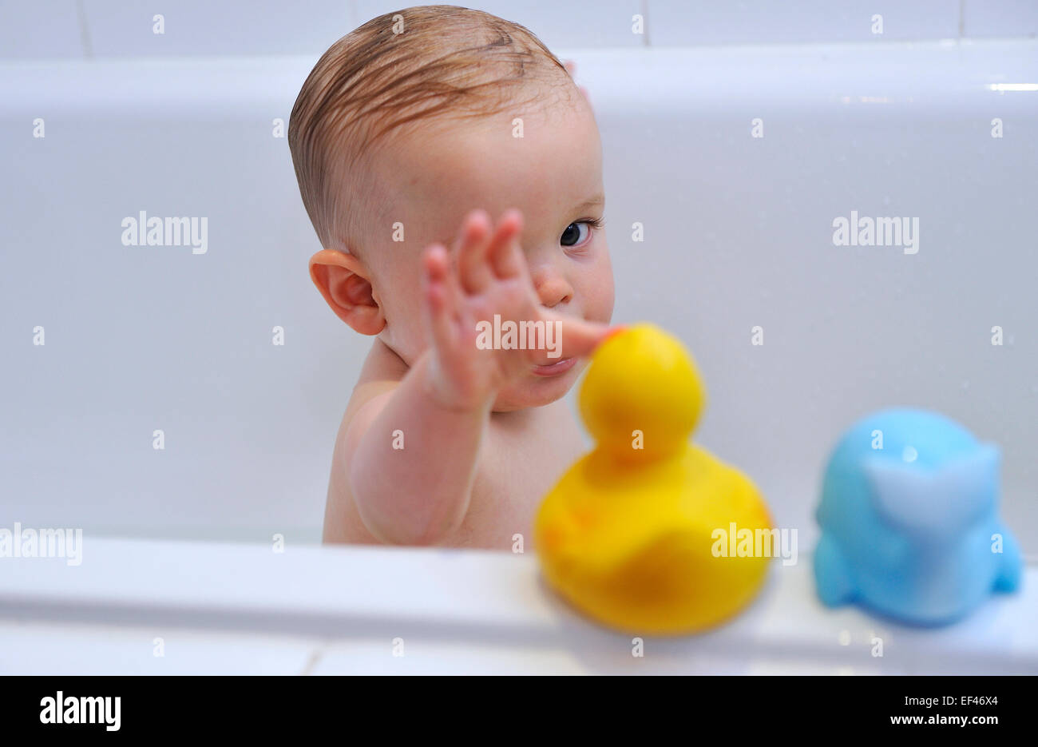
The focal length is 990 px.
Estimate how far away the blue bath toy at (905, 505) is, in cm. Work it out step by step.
Edges: (918, 410), (918, 627)
Physical size ≈ 9.7 cm
Apparent size = 627 − 410 = 217 px
Depth = focal length × physical size ÷ apparent size = 990 × 9.7 ÷ 217 = 44.3 cm
